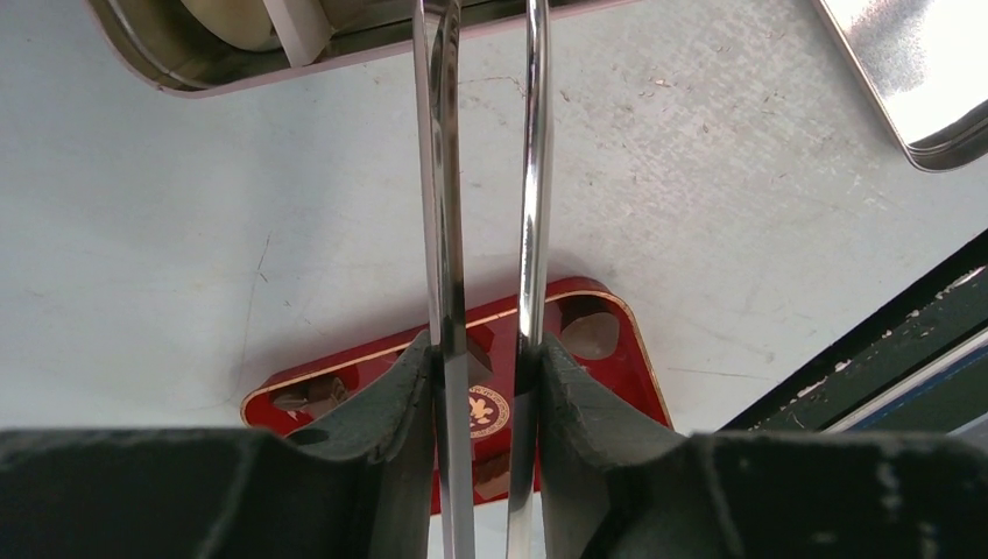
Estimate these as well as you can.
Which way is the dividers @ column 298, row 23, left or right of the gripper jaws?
I'd say left.
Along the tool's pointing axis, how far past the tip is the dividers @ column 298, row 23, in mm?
Approx. 73 millimetres.
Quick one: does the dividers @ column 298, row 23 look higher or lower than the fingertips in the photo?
In the photo, the dividers @ column 298, row 23 appears higher than the fingertips.
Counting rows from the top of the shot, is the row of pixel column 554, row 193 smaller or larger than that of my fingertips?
The row number is smaller for pixel column 554, row 193.
